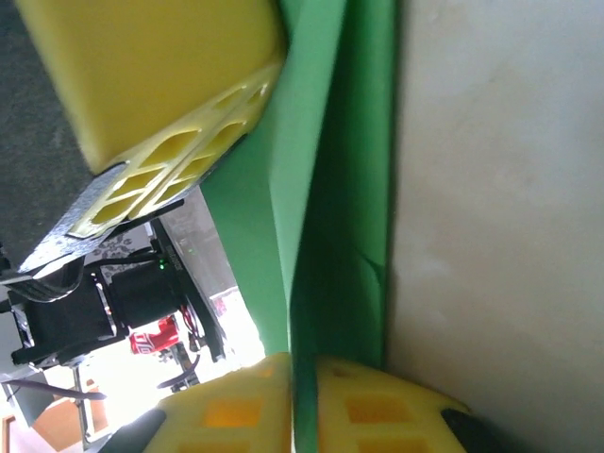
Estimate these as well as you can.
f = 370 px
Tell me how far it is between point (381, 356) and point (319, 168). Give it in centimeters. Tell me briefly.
Measured in 3D, the distance from point (381, 356) to point (319, 168) is 4.3 centimetres.
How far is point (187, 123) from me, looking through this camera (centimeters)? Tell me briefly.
The distance from the camera to point (187, 123) is 6.3 centimetres.
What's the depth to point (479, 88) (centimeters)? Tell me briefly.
The range from the camera to point (479, 88) is 4.3 centimetres.
